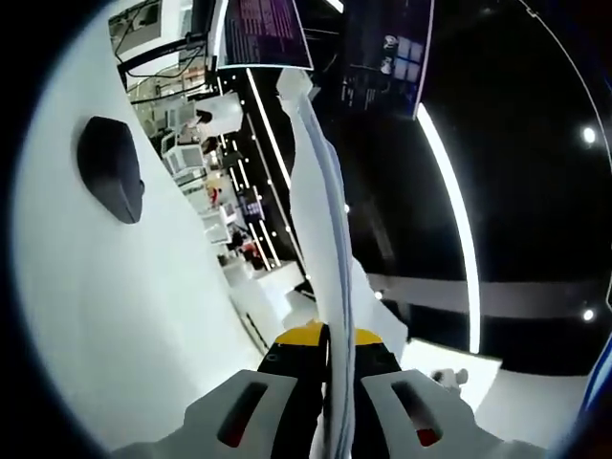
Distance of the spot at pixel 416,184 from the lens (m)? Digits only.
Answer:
2.22
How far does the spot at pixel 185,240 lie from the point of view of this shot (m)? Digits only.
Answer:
0.38
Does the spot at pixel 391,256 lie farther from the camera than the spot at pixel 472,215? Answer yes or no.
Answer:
Yes.
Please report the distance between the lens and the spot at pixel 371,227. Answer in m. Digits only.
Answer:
3.12
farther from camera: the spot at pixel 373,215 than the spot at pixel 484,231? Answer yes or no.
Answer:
Yes.
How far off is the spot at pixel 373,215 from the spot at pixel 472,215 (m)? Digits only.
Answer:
1.55
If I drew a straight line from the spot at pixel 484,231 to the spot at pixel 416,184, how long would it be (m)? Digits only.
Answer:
1.00
